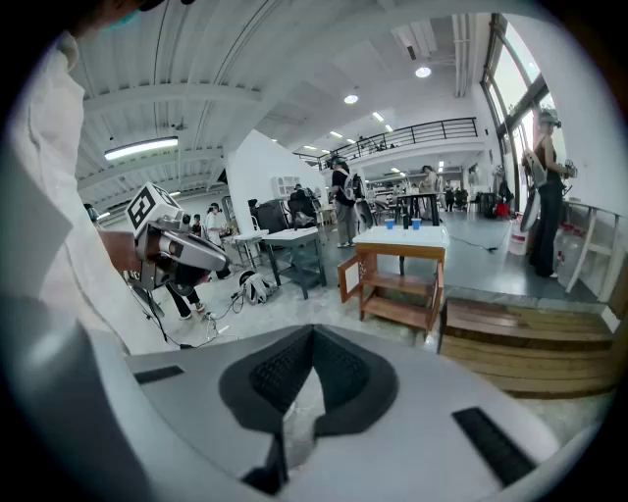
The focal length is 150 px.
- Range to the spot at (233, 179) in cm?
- Approximately 283cm.
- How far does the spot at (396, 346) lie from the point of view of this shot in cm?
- The camera is 7cm from the spot at (396, 346).
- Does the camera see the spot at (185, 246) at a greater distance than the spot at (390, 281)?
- nope
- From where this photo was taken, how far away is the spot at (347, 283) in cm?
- It's about 95cm away.
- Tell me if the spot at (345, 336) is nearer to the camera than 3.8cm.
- nope
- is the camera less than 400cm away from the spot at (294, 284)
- yep
